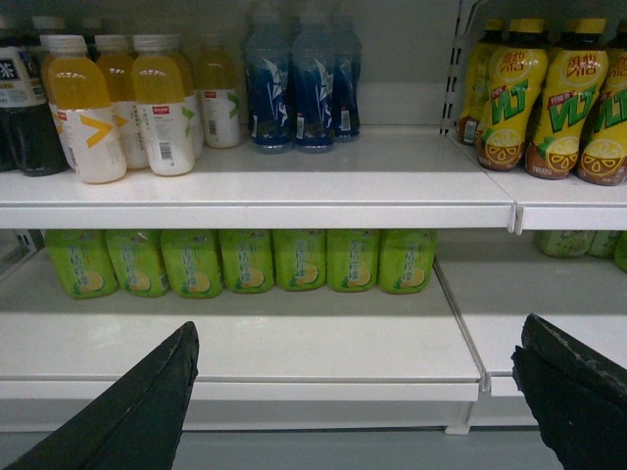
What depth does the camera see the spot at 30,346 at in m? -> roughly 0.645 meters
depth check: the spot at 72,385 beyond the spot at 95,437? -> yes
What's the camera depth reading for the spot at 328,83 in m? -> roughly 0.634 meters
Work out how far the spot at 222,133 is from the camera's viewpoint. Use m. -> roughly 0.686 meters
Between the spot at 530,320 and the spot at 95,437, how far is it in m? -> roughly 0.094 meters
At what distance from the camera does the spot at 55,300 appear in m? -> roughly 0.743 meters
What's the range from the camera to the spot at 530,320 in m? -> roughly 0.094 meters
